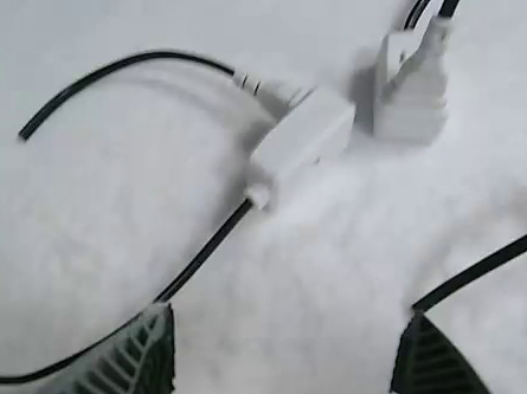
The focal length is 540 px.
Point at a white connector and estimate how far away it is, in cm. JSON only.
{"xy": [411, 72], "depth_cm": 20.2}
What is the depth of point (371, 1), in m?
0.256
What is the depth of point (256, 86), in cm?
22.3
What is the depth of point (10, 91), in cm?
25.0
